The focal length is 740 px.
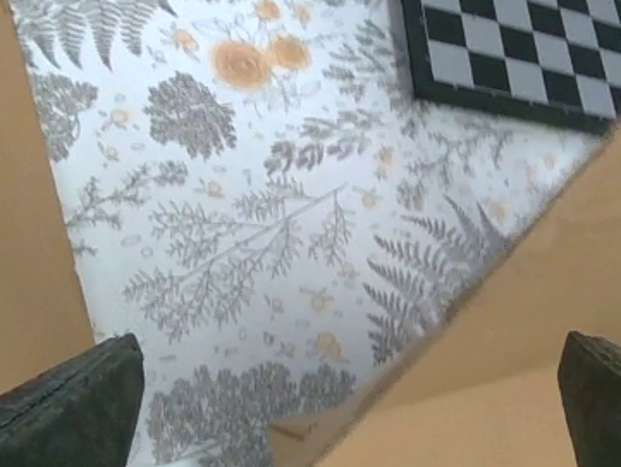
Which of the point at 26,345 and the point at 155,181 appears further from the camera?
the point at 155,181

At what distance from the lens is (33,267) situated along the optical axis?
1.313 feet

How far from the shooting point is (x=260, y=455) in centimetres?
41.0

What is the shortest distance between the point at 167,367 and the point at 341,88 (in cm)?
24.3

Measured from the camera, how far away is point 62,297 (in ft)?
1.308

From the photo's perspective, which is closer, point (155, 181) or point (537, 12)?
point (155, 181)

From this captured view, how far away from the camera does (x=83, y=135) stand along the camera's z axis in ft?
1.488

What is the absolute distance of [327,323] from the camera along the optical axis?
0.459 meters

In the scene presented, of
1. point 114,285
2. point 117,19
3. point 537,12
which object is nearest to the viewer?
point 114,285

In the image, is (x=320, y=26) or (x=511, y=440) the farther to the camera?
(x=320, y=26)

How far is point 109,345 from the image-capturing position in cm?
13.6

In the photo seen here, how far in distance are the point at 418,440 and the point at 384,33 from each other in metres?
0.325

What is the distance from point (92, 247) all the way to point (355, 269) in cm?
16.3

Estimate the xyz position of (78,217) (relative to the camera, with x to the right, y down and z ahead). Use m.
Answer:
(-0.131, -0.008, 0.430)

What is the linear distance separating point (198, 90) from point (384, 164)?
137 mm

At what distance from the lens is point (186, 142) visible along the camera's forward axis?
1.565 feet

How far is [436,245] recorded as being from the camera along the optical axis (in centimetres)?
51.4

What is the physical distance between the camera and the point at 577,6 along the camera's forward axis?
2.157 ft

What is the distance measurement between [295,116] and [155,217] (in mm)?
129

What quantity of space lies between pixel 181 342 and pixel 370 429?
4.60 inches

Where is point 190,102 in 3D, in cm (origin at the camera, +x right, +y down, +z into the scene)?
(-7.7, -8.4, 49.0)

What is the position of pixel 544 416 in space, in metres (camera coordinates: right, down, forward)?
(0.141, 0.110, 0.432)

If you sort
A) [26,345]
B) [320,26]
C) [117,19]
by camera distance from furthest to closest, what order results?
[320,26]
[117,19]
[26,345]
